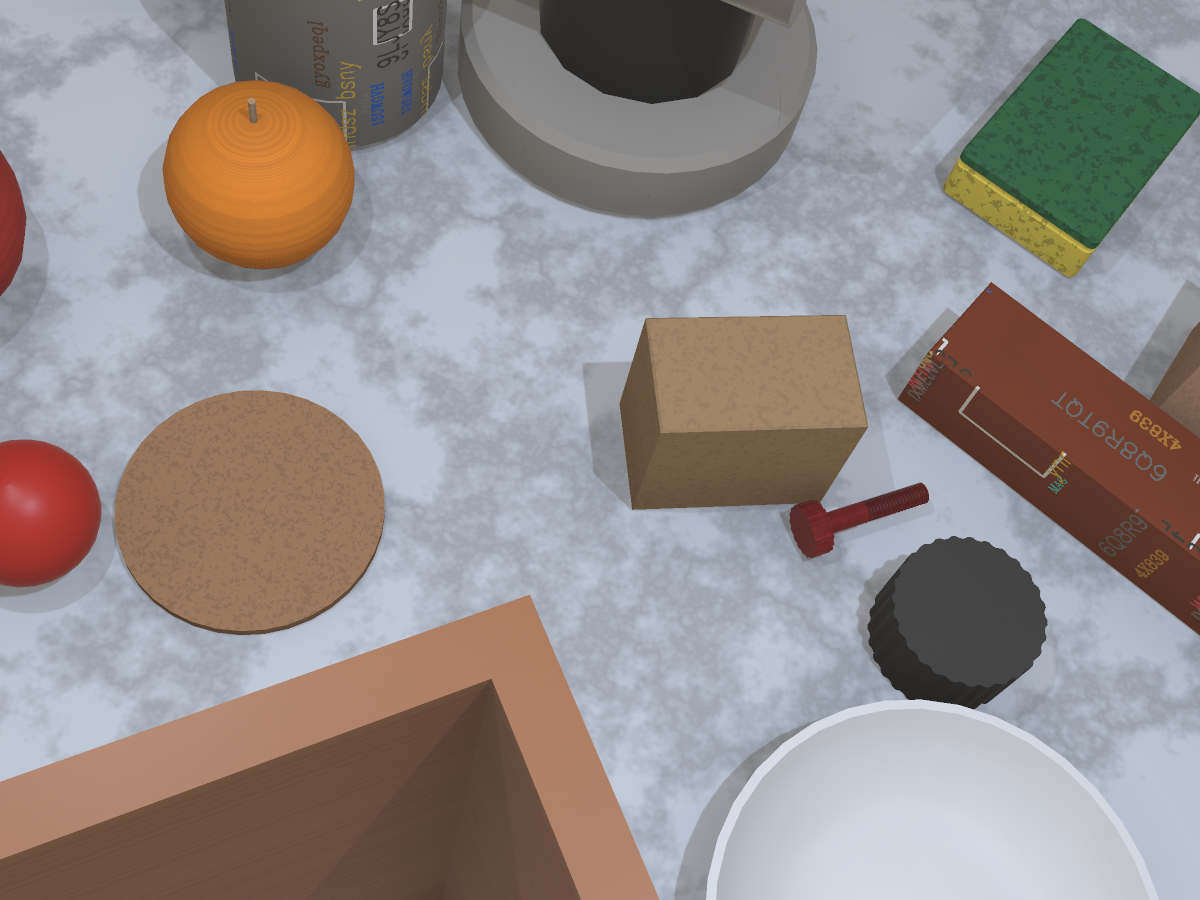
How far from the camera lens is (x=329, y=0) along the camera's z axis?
19.53 inches

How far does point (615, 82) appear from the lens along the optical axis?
551 millimetres

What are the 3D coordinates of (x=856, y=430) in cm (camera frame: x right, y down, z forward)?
(8.3, -0.6, 48.0)

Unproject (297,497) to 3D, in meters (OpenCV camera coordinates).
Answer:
(-0.102, 0.016, 0.502)

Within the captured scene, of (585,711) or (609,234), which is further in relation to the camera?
(609,234)

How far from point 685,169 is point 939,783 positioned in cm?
23.6

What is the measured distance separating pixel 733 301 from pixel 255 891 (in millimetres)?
307

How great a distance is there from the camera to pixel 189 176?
49.9 centimetres

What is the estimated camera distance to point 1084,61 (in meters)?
0.61

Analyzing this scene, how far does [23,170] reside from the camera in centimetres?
55.0

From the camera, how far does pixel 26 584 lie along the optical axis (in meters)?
0.46

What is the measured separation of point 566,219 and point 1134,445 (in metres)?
0.22

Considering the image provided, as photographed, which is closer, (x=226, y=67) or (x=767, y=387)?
(x=767, y=387)

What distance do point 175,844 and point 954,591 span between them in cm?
29.6

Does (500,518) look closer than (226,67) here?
Yes

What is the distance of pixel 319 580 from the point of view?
19.29 inches

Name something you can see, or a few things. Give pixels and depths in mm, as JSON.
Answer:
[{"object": "cap", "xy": [957, 623], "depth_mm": 487}, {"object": "box", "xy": [740, 410], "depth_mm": 474}]

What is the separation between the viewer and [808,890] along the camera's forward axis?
1.528 ft
